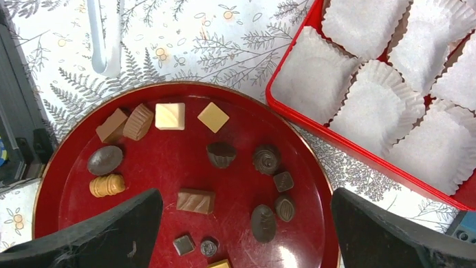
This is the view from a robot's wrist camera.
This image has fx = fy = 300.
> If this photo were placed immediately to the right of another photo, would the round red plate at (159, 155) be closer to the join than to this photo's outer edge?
yes
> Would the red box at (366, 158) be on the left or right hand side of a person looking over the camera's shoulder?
right
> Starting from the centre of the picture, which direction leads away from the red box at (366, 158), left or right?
left
